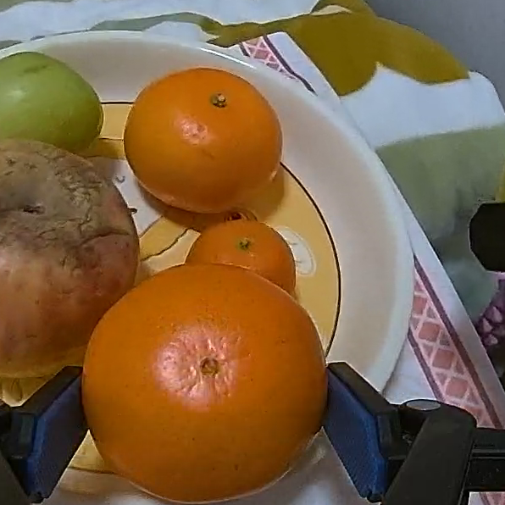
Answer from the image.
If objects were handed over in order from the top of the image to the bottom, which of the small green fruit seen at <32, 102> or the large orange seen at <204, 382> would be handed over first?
The small green fruit

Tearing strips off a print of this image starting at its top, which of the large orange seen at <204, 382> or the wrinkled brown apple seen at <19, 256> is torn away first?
The wrinkled brown apple

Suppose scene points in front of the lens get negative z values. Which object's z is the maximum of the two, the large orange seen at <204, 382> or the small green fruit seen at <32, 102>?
The large orange

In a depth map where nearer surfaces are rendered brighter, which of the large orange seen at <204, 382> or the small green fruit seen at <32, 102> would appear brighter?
The large orange

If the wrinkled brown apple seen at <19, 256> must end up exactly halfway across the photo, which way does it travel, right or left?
Right

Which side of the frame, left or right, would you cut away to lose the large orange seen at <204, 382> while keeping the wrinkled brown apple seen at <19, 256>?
Right

